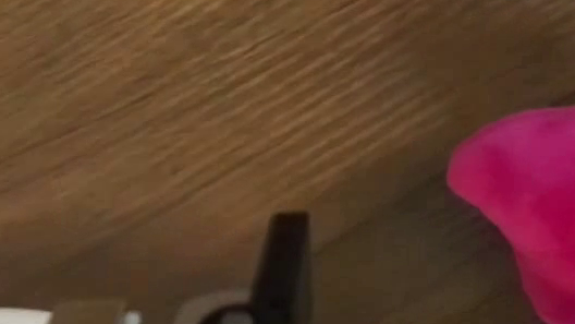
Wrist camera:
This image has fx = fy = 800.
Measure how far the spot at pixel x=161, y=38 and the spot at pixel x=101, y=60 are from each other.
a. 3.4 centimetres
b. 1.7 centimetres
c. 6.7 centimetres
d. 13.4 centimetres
b. 1.7 centimetres

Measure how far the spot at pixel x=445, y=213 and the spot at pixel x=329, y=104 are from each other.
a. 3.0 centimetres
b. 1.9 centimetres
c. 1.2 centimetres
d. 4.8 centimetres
d. 4.8 centimetres

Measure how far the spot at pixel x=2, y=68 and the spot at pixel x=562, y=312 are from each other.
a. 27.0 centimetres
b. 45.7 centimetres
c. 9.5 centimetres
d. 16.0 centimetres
d. 16.0 centimetres

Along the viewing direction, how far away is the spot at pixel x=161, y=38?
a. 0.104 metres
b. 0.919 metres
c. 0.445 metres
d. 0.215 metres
d. 0.215 metres

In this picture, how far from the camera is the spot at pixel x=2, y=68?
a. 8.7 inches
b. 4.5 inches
a. 8.7 inches

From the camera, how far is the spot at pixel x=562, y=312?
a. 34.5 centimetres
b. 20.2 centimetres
b. 20.2 centimetres

